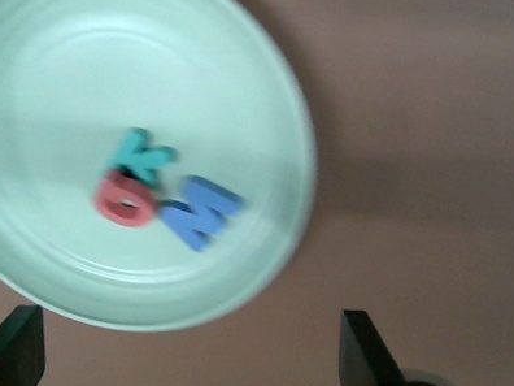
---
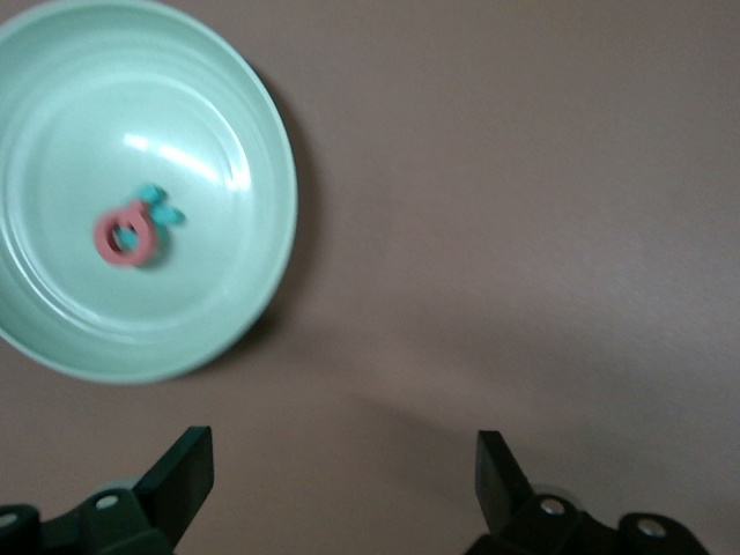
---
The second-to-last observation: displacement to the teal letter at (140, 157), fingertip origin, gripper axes 3.2 cm to the left, then 4.7 cm up, then 9.6 cm forward.
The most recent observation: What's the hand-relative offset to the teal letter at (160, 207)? 11.0 cm to the left, then 9.6 cm up, then 9.6 cm forward.
